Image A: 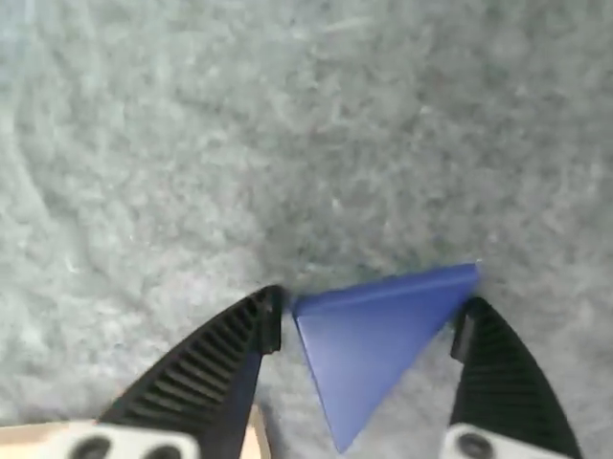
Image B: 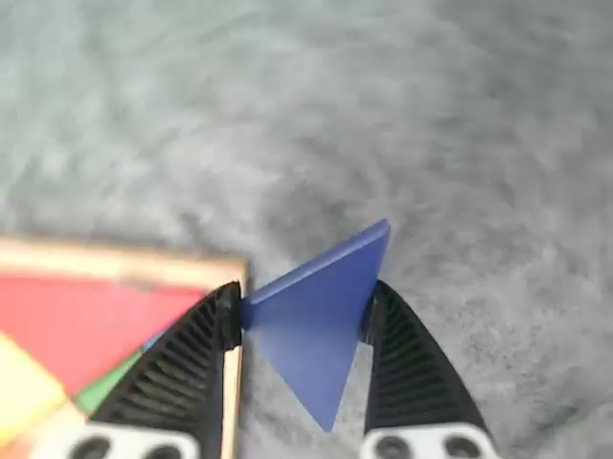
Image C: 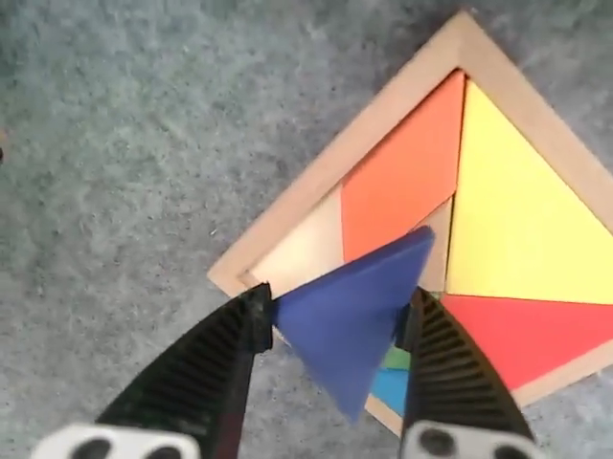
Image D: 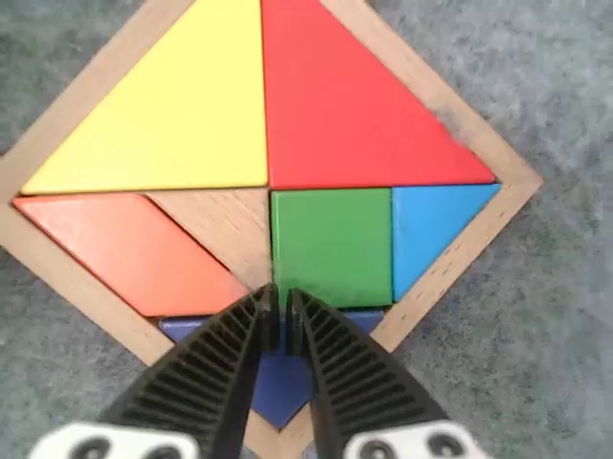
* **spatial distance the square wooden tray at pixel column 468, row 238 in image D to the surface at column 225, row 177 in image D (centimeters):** 8.3
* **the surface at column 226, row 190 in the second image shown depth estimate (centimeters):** 15.2
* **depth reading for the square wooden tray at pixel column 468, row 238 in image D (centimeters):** 14.6
